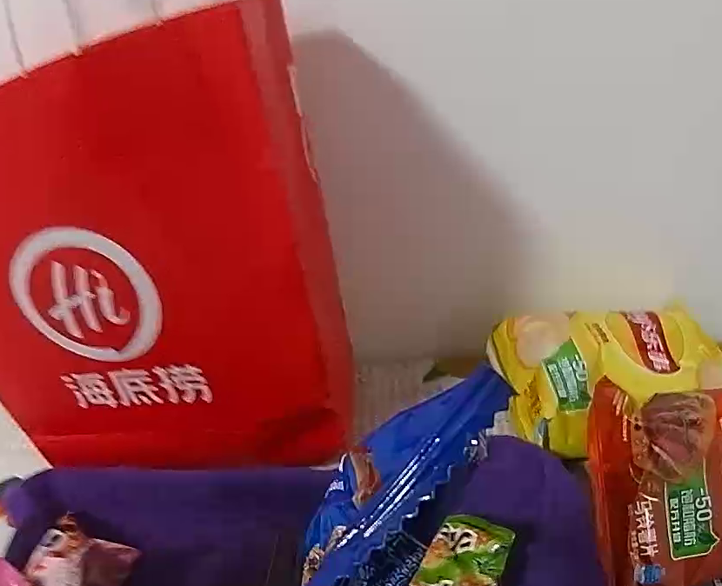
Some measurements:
- Camera-to-spot at pixel (580,150) range? In centimetres, please.
- It's about 33.6 cm away.
- I want the one farther from the camera, the spot at pixel (391,189) or the spot at pixel (468,573).
- The spot at pixel (391,189) is further away.
- Using depth, how far is the spot at pixel (541,14) from the spot at pixel (468,573)? In centimetres, please.
- Estimated: 31.7 cm.
- Can you tell how far the spot at pixel (541,14) is from the camera? In centimetres, please.
- I'd say 28.8 cm.
- Which one's further back, the spot at pixel (509,243) or the spot at pixel (167,429)?
- It's the spot at pixel (509,243).
- Measure how far the spot at pixel (167,429) and the spot at pixel (509,243) are from each other. In centimetres, please.
- 26.2 cm or so.
- Distance of the spot at pixel (580,150) relative to the spot at pixel (336,73)? In centimetres, please.
- It comes to 16.7 cm.
